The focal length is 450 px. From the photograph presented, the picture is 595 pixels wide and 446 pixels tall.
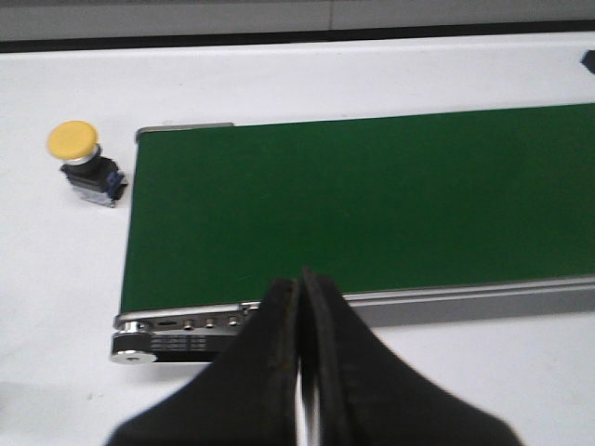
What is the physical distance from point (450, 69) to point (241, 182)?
0.304 m

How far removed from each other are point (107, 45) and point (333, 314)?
53.5 centimetres

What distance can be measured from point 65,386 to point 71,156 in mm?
169

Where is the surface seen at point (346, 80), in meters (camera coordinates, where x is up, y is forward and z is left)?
(0.134, 0.503, -0.053)

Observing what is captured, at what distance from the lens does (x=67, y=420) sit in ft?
1.044

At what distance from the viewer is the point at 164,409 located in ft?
0.202

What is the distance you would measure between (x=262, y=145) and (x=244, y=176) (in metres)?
0.032

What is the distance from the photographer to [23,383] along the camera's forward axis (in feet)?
1.085

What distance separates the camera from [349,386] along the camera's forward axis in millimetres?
68

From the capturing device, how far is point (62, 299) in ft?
1.195

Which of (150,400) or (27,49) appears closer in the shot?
(150,400)

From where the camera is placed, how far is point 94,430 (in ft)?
1.034

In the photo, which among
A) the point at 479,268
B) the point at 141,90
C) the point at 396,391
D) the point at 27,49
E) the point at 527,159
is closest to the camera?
the point at 396,391

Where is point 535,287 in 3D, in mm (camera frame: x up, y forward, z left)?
(-57, 308, -159)

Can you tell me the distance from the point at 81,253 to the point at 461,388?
319mm

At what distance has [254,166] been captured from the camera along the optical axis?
351 mm

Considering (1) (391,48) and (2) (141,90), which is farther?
(1) (391,48)

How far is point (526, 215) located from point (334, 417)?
1.013ft

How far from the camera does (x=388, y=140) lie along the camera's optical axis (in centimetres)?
36.6

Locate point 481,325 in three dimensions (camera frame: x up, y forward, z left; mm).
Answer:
(-96, 358, -143)

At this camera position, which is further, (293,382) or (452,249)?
(452,249)

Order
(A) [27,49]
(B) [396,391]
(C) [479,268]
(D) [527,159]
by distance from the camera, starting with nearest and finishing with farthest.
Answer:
1. (B) [396,391]
2. (C) [479,268]
3. (D) [527,159]
4. (A) [27,49]

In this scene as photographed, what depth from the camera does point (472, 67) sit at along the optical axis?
515mm
